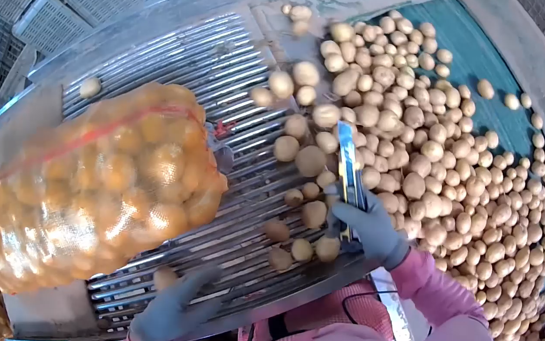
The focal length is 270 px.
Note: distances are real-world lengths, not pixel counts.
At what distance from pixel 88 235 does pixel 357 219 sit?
16.19 inches

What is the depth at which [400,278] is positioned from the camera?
0.337 m

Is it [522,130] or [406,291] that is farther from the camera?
[522,130]

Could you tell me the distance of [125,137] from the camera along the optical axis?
14.48 inches

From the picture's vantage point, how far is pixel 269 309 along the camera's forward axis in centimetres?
40.8

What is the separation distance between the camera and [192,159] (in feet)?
1.307

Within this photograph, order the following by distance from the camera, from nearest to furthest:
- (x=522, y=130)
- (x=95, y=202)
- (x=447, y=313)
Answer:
(x=447, y=313), (x=95, y=202), (x=522, y=130)

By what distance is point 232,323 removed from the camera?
1.290 ft

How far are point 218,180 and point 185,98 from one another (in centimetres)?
16.0

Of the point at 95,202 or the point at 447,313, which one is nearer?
the point at 447,313

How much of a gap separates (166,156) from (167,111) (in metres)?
0.078

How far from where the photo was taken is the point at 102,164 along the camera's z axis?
0.351 metres

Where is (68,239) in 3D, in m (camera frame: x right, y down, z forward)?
(-0.341, 0.122, 0.344)

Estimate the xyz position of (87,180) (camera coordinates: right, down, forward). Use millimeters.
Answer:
(-287, 22, 346)

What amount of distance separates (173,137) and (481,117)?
0.892 m

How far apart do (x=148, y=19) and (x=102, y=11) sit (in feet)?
2.151

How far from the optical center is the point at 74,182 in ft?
1.131

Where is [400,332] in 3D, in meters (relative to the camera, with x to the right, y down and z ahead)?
(0.298, 0.394, 0.503)

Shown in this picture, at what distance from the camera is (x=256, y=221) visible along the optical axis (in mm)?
565

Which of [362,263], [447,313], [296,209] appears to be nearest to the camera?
[447,313]

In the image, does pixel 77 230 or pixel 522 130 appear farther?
pixel 522 130

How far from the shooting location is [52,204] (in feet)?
1.100

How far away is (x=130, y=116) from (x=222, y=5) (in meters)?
0.488
